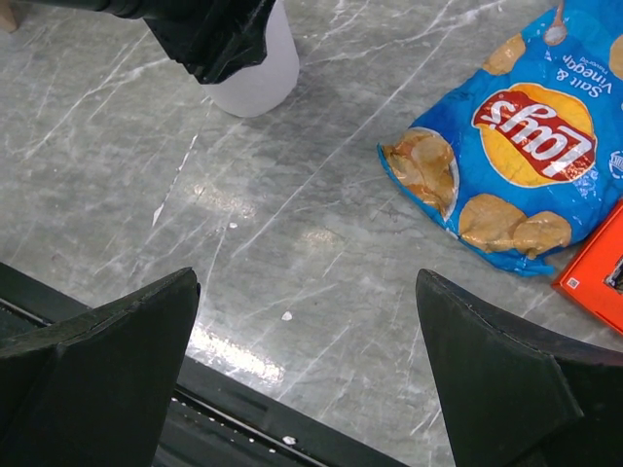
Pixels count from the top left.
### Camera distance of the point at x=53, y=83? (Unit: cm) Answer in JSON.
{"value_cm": 47.1}

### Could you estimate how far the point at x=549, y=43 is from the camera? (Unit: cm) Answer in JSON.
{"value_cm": 34.7}

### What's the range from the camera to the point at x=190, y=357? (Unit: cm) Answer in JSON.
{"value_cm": 36.8}

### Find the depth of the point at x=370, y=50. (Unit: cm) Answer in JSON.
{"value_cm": 41.0}

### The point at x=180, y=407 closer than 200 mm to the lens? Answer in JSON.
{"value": false}

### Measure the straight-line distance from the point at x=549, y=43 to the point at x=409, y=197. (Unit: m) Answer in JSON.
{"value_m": 0.192}

